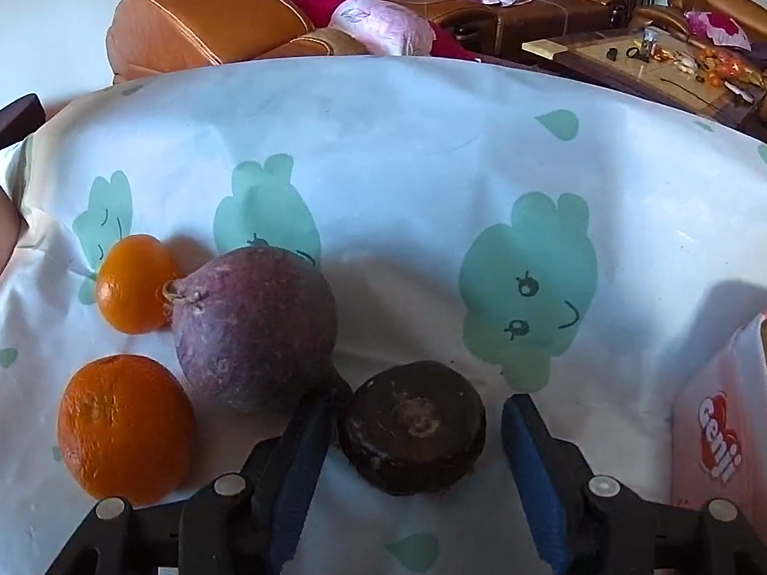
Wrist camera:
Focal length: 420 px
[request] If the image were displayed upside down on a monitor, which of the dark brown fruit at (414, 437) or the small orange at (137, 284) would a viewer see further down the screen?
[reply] The small orange
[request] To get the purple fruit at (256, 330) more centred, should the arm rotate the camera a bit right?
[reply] No
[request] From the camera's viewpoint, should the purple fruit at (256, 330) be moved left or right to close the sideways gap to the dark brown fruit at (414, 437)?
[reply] Right
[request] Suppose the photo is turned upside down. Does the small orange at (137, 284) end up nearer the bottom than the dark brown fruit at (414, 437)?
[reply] Yes
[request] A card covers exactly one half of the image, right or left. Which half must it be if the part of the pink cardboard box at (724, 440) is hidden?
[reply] Right
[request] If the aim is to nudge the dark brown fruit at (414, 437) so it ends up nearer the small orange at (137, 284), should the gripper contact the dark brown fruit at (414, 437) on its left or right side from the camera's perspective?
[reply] Right
